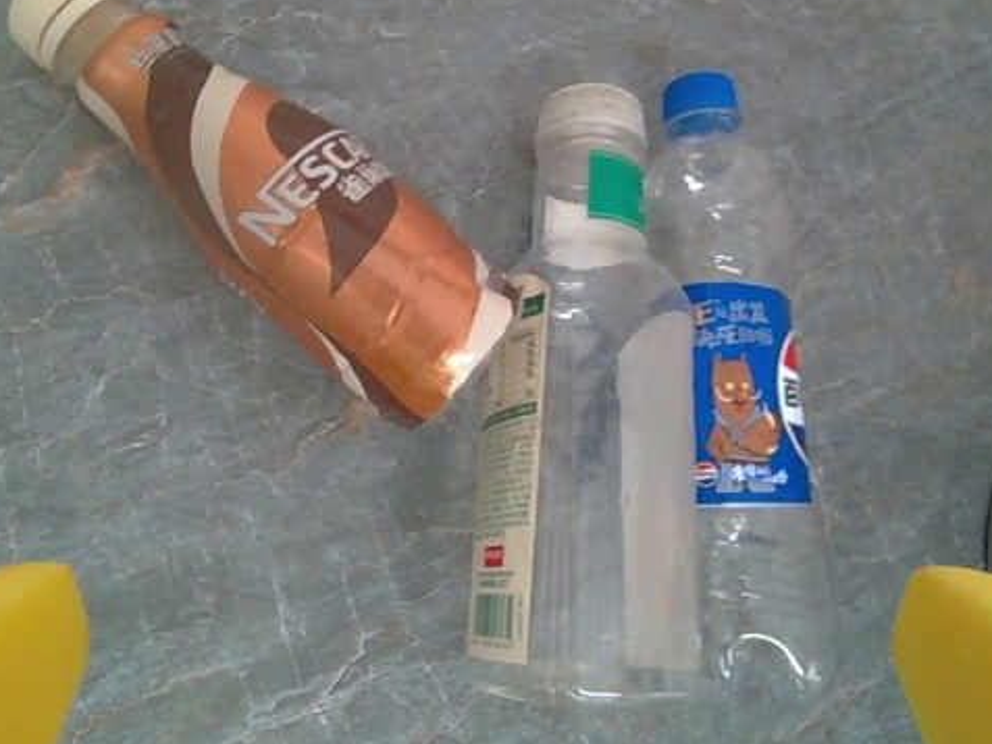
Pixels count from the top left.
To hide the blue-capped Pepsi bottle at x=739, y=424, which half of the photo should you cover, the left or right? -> Right
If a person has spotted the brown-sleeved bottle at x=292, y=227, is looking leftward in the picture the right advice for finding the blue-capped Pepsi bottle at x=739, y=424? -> No
